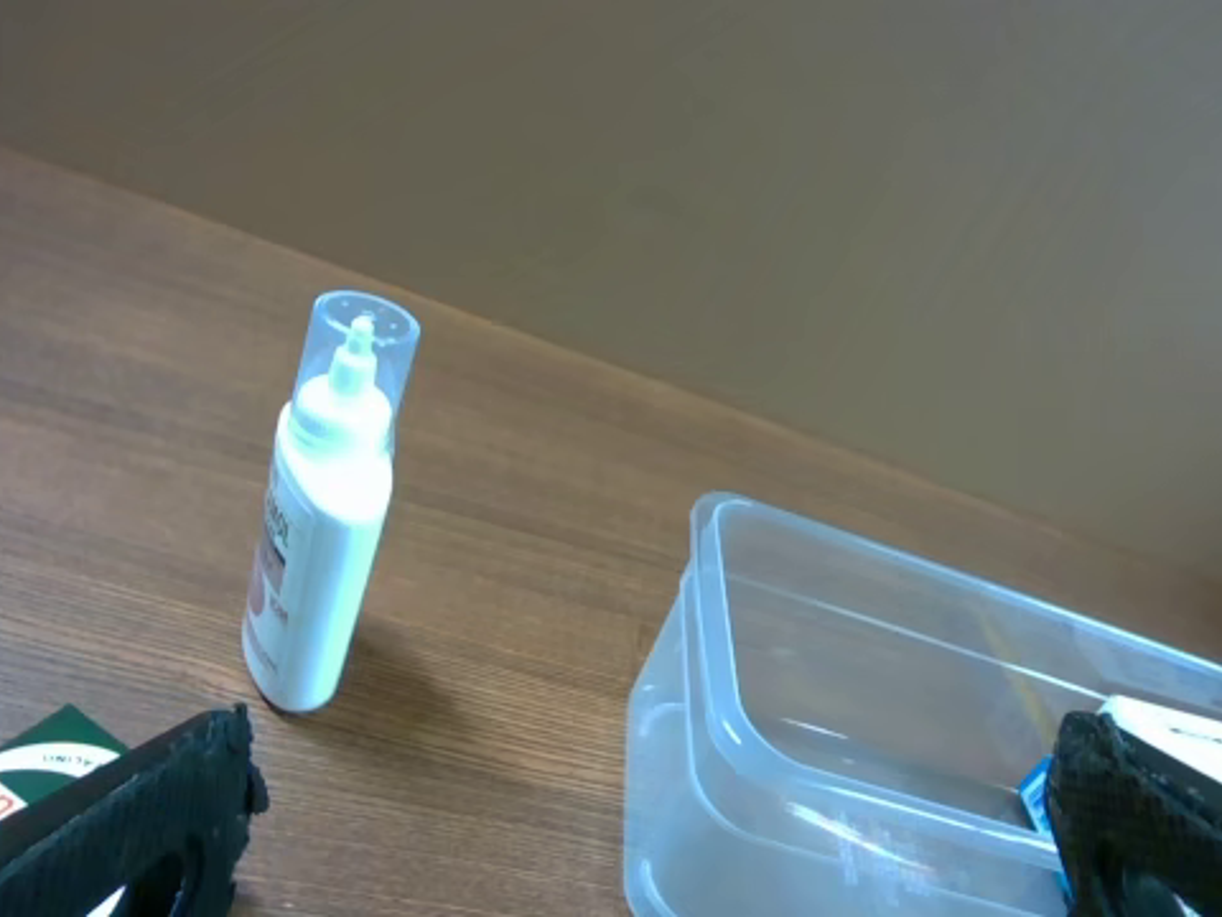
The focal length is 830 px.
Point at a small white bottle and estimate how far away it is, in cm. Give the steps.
Location: (329, 492)
Edges: (268, 492), (386, 513)
Size in the image = √((386 - 268)² + (513 - 492)²) = 120 px
Physical size ≈ 3.4 cm
Depth = focal length · physical size / size in the image = 830 · 3.4 / 120 = 23.5 cm
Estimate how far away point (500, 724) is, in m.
0.312
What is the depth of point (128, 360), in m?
0.402
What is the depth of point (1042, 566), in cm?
63.8
